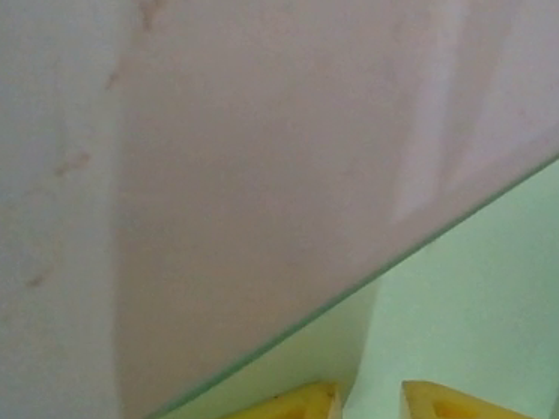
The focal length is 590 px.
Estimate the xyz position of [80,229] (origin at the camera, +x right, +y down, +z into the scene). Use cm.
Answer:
(-2.0, 0.2, 6.4)

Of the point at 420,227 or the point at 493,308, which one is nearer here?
the point at 420,227

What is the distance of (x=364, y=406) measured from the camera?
0.100m

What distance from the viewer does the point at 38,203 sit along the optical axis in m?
0.061

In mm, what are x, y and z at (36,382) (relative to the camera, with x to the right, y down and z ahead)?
(-25, 18, 66)

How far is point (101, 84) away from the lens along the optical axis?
0.062m

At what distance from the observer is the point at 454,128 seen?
9.7cm

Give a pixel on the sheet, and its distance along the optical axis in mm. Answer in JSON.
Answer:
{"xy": [478, 298], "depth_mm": 114}

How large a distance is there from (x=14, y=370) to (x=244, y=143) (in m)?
0.034

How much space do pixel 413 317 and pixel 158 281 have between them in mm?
50

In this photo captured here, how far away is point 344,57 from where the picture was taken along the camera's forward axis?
0.079 metres

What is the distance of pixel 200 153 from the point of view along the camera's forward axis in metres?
0.070

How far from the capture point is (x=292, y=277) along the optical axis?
0.083 metres

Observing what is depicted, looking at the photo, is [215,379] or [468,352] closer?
[215,379]

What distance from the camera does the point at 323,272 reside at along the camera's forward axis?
0.087 metres

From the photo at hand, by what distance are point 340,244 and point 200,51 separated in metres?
0.035

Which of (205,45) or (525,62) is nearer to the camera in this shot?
(205,45)
